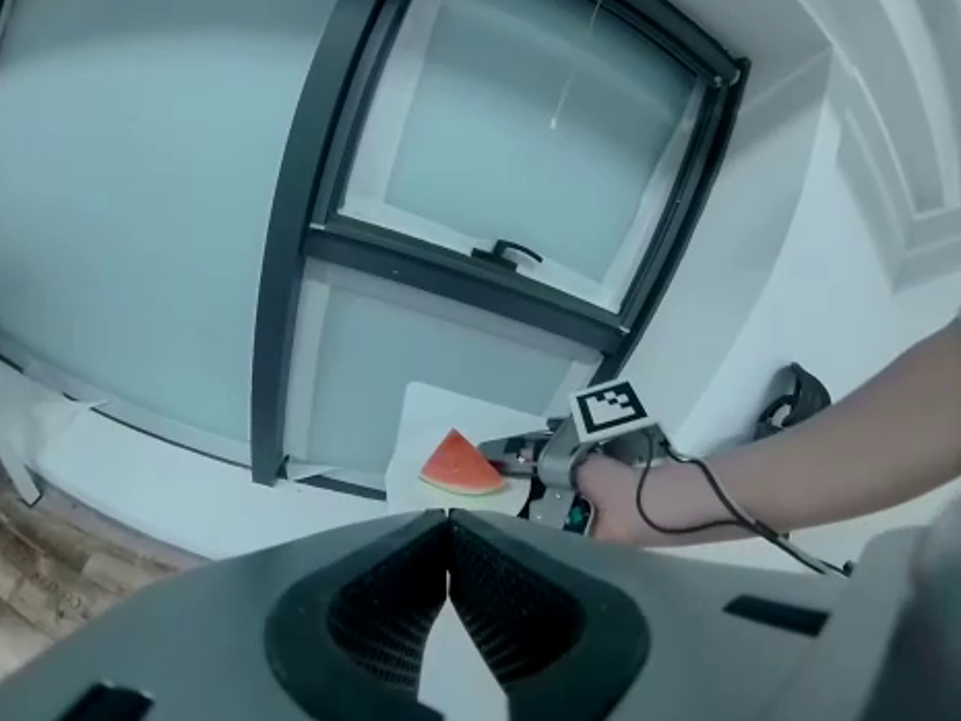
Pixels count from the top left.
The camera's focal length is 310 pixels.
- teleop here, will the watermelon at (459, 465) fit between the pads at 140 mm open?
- Yes.
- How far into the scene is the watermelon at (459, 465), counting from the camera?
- 29.3 cm.
